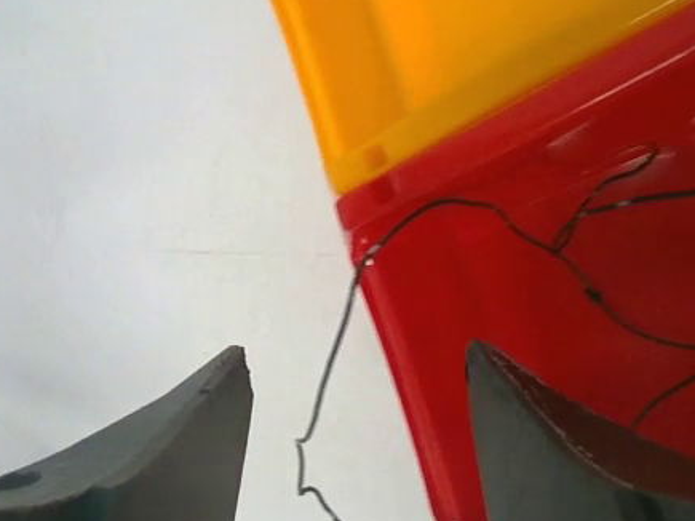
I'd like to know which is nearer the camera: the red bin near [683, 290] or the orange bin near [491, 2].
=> The red bin is nearer.
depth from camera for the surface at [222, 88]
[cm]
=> Maybe 32.5 centimeters.
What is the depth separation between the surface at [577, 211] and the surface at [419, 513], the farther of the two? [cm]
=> 5.6 centimeters.
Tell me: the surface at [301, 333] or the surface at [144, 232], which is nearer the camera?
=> It looks like the surface at [301, 333] is nearer.
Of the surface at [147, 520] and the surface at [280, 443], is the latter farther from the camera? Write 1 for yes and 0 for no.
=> 1
